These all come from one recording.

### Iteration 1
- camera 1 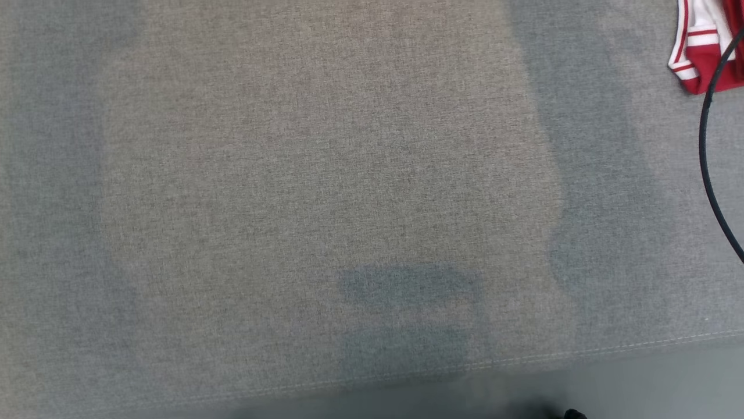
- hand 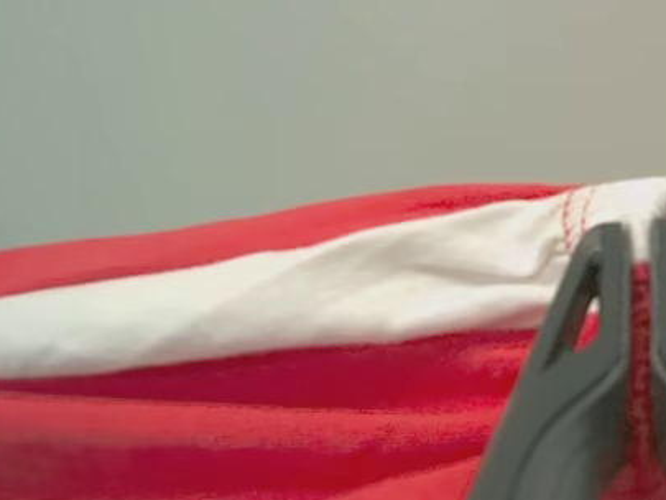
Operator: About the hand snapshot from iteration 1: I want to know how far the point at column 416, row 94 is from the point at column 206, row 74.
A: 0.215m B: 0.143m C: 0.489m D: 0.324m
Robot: B: 0.143m

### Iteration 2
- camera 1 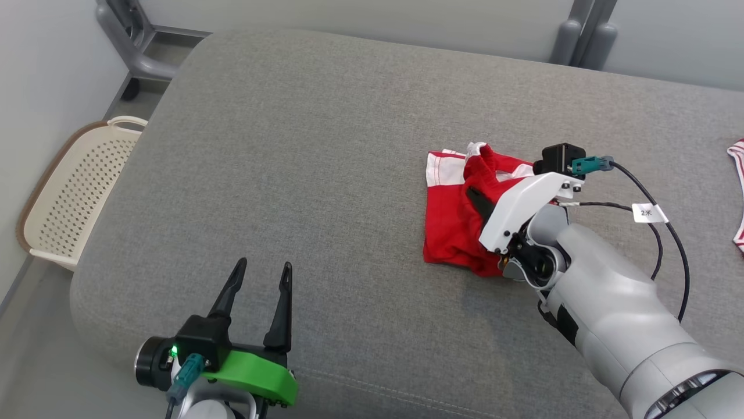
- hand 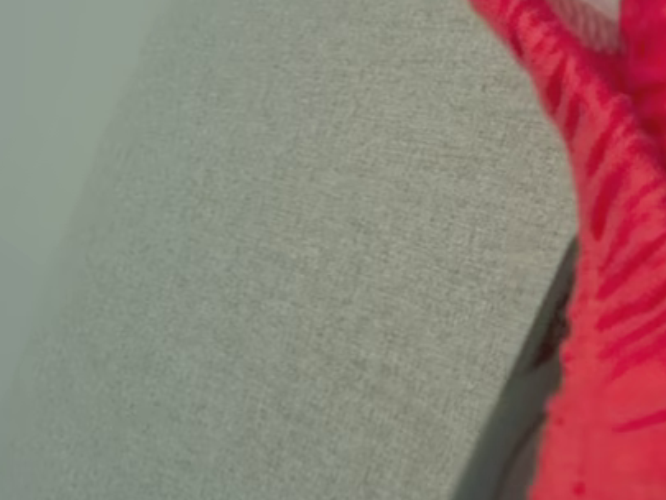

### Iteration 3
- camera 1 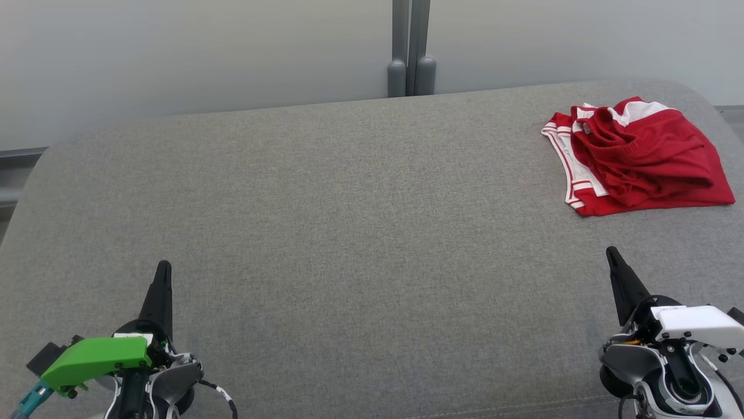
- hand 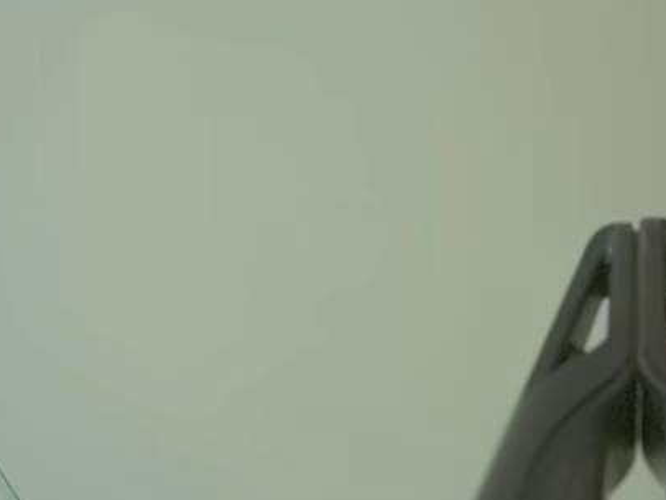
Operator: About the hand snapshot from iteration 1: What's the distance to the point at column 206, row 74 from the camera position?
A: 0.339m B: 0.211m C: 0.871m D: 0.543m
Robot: D: 0.543m
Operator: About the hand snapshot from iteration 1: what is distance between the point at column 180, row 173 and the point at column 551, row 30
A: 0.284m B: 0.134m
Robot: A: 0.284m
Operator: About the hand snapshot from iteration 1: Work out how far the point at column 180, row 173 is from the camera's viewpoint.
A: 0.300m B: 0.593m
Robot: B: 0.593m
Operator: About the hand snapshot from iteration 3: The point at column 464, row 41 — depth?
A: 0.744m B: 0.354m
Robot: A: 0.744m
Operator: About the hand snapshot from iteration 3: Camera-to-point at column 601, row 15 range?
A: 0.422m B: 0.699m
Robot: B: 0.699m
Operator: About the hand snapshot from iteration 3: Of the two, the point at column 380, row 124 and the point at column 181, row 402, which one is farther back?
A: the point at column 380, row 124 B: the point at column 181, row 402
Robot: B: the point at column 181, row 402
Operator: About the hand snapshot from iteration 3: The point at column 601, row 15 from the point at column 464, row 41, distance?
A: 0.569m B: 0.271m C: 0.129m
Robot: C: 0.129m
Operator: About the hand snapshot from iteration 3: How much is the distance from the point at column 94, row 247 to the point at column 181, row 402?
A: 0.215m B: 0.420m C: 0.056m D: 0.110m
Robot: A: 0.215m
